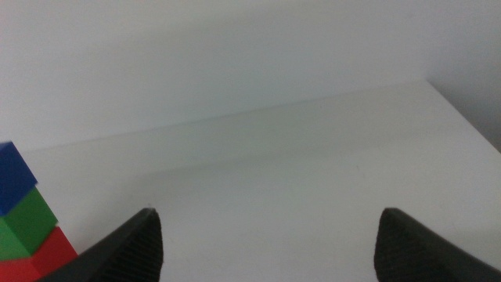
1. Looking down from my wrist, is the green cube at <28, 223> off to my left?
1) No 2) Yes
2
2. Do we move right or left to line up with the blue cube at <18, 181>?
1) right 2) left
2
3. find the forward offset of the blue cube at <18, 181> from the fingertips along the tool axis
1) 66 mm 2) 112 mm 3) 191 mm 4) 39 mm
3
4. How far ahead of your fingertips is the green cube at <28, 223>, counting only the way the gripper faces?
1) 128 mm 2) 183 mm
2
